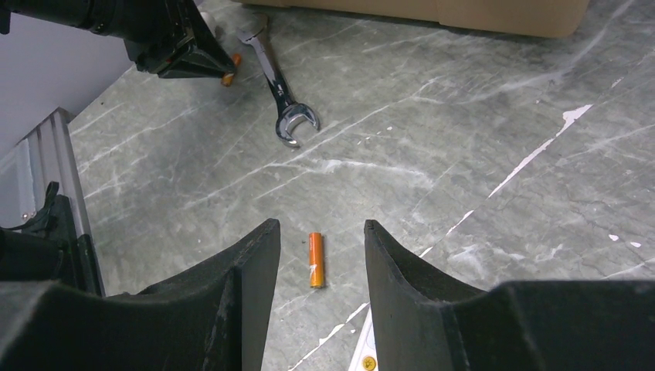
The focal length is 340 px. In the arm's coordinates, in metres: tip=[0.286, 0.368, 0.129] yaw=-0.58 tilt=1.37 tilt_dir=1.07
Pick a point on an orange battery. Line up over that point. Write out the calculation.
Orange battery: at (317, 273)
Going straight down, the gripper lands at: (385, 278)
Offset right in the image ~ -0.050 m
Offset up in the image ~ 0.005 m
Image right, in the arm's axes = (cos(yaw), sin(yaw)) = (cos(-0.58), sin(-0.58)) = (0.836, -0.548)
Image up, in the arm's axes = (-sin(yaw), cos(yaw)) = (0.548, 0.836)
Move = offset right * image right + offset up * image up = -0.050 * (0.836, -0.548) + 0.005 * (0.548, 0.836) = (-0.039, 0.032) m
Goal = tip + move = (0.286, 0.368) + (-0.039, 0.032) = (0.247, 0.400) m
Length of the move = sqrt((-0.039)**2 + 0.032**2) = 0.050 m
Already lined up (within 0.02 m)? 0.050 >= 0.02, so no
